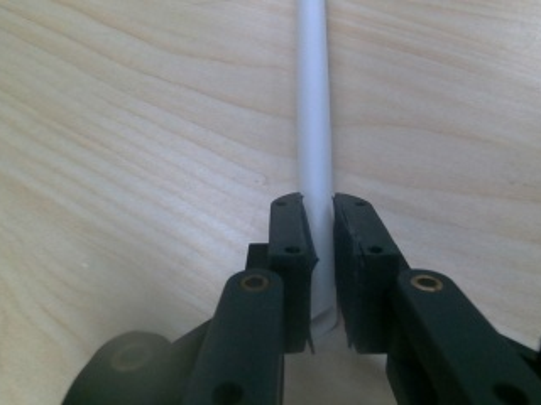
The spot at pixel (229, 253) is at a depth of 0.119 m.
The estimated depth of the spot at pixel (46, 54) from the camera is 0.166 m.
When the spot at pixel (484, 58) and the tube at (315, 127) are compared by camera distance, the farther is the spot at pixel (484, 58).
